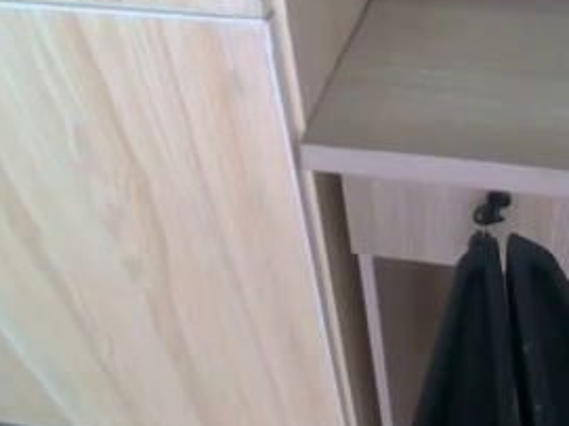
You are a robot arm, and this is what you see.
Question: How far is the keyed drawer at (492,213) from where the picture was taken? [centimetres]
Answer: 60.5 centimetres, roughly.

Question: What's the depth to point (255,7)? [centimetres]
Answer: That's 55.0 centimetres.

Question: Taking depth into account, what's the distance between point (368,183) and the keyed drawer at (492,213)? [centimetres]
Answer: Straight line: 11.6 centimetres.

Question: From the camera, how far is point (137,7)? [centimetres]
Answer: Close to 58.1 centimetres.

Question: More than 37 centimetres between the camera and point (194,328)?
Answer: yep

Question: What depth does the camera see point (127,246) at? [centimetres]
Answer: Looks like 77.1 centimetres.

